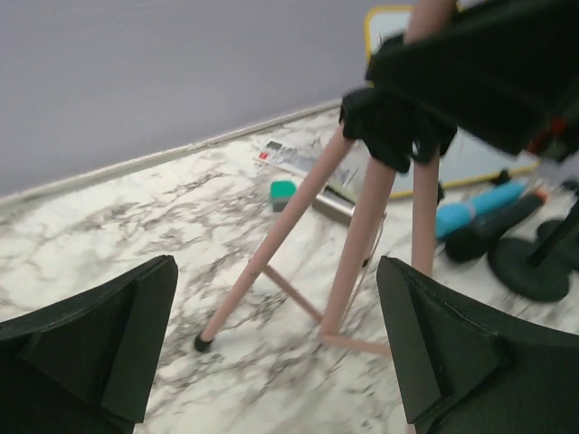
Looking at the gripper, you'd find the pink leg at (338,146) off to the right in this shot.
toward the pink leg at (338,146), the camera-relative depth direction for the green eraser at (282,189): closer
